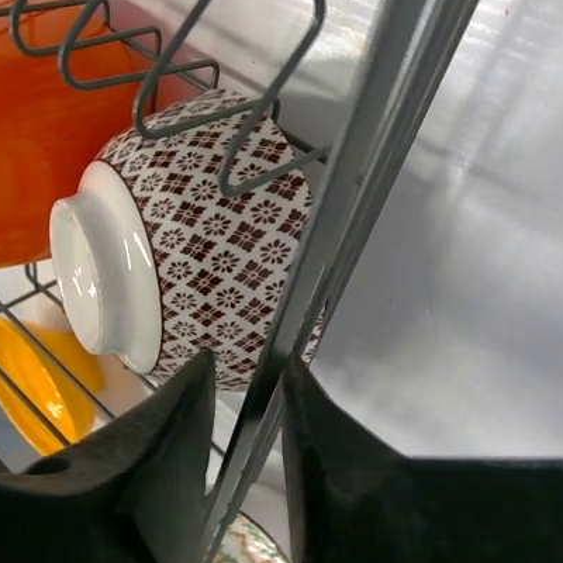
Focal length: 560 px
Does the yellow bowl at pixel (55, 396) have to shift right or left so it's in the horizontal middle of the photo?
right
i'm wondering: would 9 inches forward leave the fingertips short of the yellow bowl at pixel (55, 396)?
no
